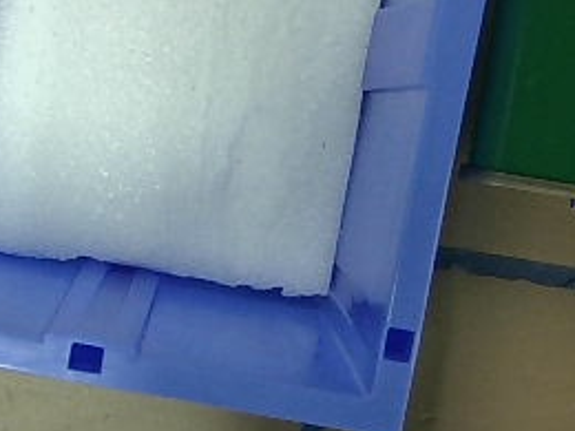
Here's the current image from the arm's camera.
the surface at <142, 131> distance to camera: 16.3 inches
the surface at <237, 38> distance to camera: 16.2 inches
the surface at <553, 392> distance to camera: 18.7 inches
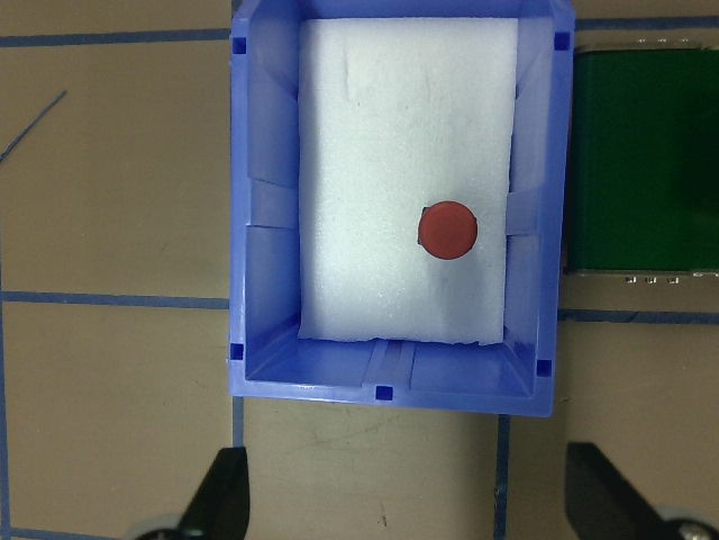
the surface at <466, 498> distance to camera: 18.1 inches
the surface at <353, 136> distance to camera: 16.5 inches
the surface at <558, 114> distance to camera: 11.8 inches
